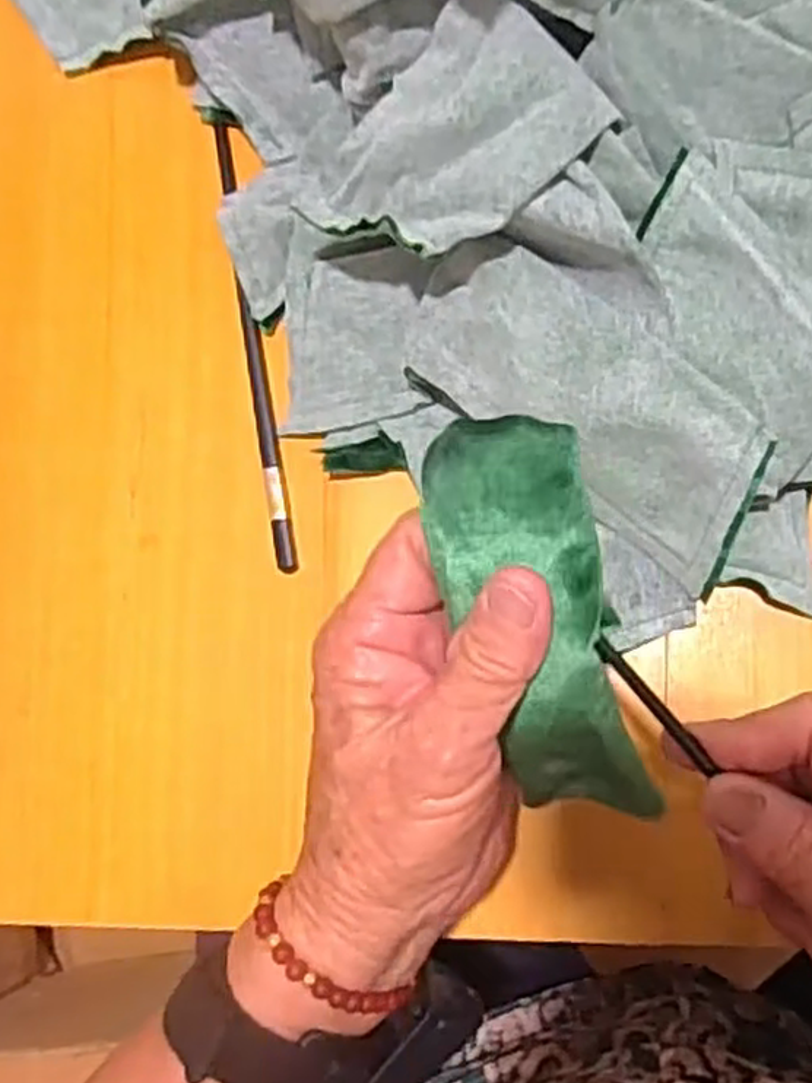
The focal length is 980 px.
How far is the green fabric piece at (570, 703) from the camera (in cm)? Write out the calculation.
Opposite edges: (484, 418), (573, 800)
Actual size: about 12.0 cm
Size in the image = sqrt((573 - 484)^2 + (800 - 418)^2) = 392 px
Distance from the camera = focal length * actual size / size in the image = 980 * 12.0 / 392 = 30.0 cm
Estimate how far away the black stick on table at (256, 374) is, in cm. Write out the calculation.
Opposite edges: (220, 118), (289, 575)
Actual size: about 18.1 cm
Size in the image = sqrt((289 - 220)^2 + (575 - 118)^2) = 462 px
Distance from the camera = focal length * actual size / size in the image = 980 * 18.1 / 462 = 38.4 cm
